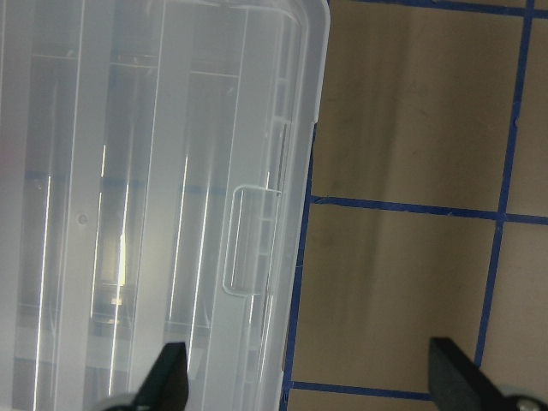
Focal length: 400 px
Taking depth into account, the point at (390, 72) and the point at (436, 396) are 16 inches apart.
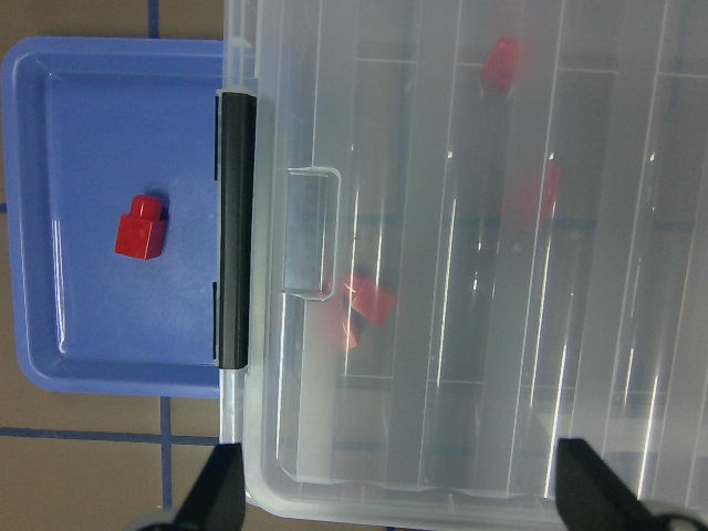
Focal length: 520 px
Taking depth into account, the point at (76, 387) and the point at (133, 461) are 4 inches apart.
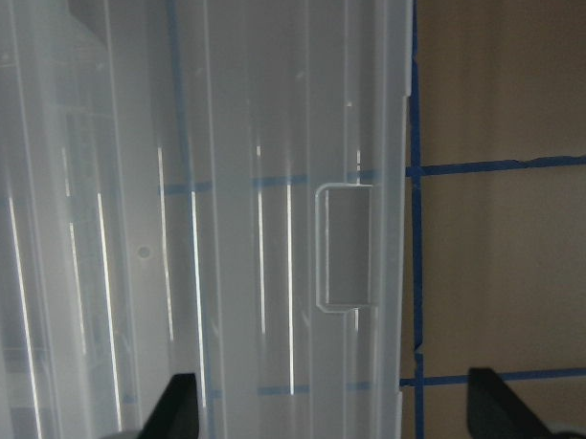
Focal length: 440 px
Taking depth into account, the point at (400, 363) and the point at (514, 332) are 5 inches apart.
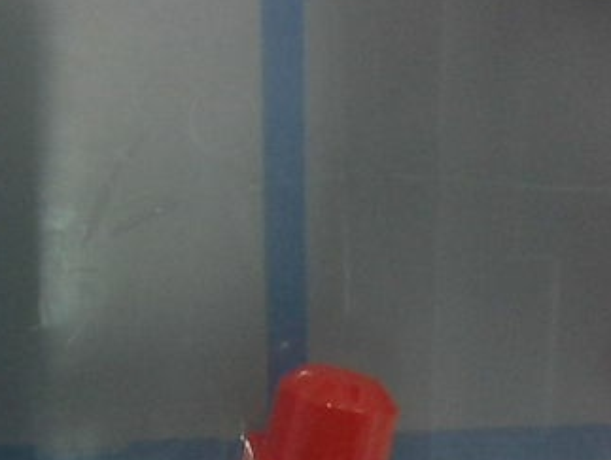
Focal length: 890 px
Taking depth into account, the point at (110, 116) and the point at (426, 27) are 3 inches apart.
